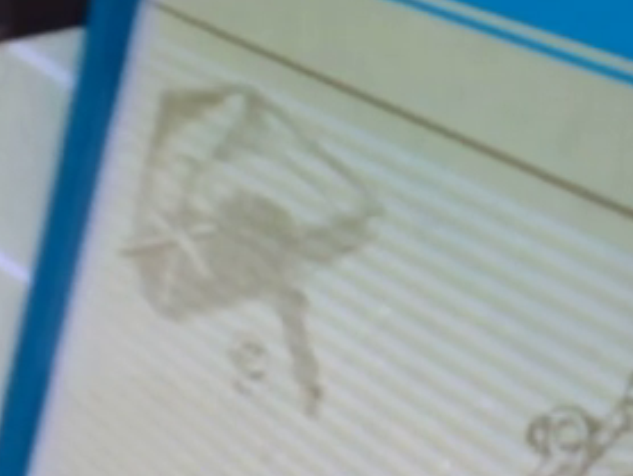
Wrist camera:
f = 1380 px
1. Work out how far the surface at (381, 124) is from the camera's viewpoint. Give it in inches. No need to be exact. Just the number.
8
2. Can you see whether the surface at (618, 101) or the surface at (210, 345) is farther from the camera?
surface at (210, 345)
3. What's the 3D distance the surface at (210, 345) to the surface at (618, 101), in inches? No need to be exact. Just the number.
3
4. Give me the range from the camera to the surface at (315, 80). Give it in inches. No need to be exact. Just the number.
8
